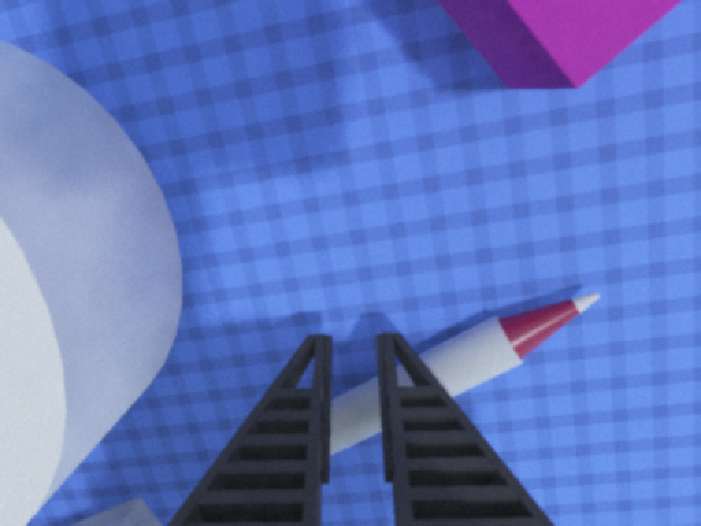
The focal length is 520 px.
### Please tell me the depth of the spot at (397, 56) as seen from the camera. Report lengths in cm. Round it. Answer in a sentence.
The spot at (397, 56) sits about 11 cm away.

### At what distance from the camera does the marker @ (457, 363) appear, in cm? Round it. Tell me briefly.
12 cm from the camera.

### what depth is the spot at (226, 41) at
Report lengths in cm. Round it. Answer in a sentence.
It's 11 cm away.

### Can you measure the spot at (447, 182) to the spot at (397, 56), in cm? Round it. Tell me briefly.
About 3 cm.

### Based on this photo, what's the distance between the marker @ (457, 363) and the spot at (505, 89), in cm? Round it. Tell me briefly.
Roughly 6 cm.

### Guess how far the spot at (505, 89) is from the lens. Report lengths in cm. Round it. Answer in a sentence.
I'd say 11 cm.

